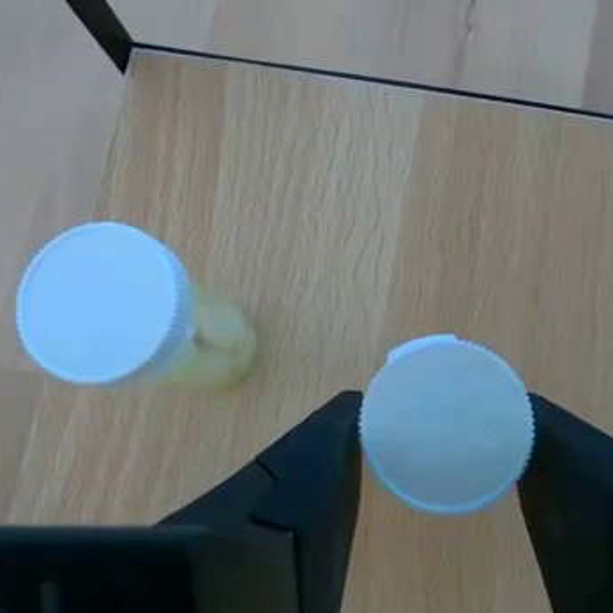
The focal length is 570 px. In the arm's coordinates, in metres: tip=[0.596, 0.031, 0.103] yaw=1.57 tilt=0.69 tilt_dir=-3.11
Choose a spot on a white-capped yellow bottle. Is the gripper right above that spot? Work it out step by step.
White-capped yellow bottle: at (444, 424)
Going straight down, the gripper lands at: (441, 422)
Gap right in the picture ≈ -0.001 m
Gap up in the picture ≈ -0.005 m
Picture right, in the arm's axes = (cos(yaw), sin(yaw)) = (cos(1.57), sin(1.57)) = (0.001, 1.000)
Picture up, in the arm's axes = (-sin(yaw), cos(yaw)) = (-1.000, 0.001)
Move = gap right · picture right + gap up · picture up = -0.001 · (0.001, 1.000) + (-0.005) · (-1.000, 0.001) = (0.005, -0.001) m
Target = tip + move = (0.596, 0.031) + (0.005, -0.001) = (0.601, 0.030) m
Length of the move = √(0.005² + (-0.001)²) = 0.005 m
Lined up (within 0.02 m)? 0.005 < 0.02, so yes
